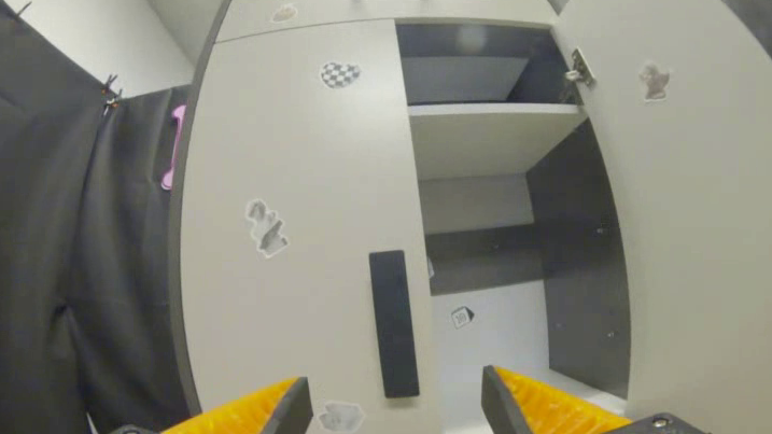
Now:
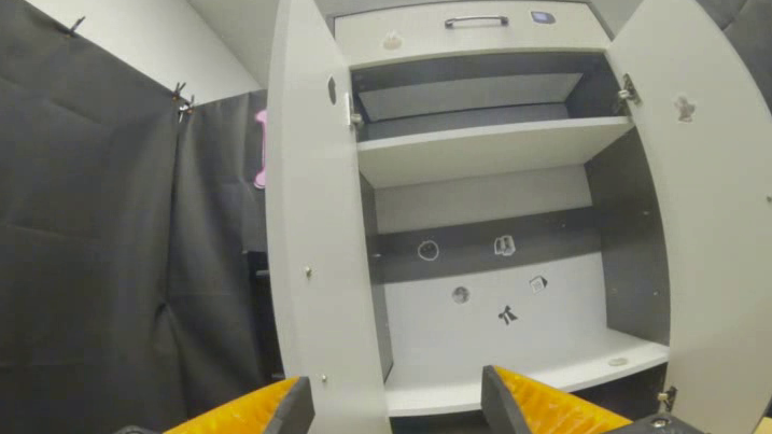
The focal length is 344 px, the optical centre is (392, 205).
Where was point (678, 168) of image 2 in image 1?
moved
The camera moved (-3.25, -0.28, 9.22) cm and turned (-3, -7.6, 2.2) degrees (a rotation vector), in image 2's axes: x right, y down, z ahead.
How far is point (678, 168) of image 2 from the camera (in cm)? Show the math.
Match in image 1: it moved, so can't triangulate
Estimated depth ~ 10.4 cm
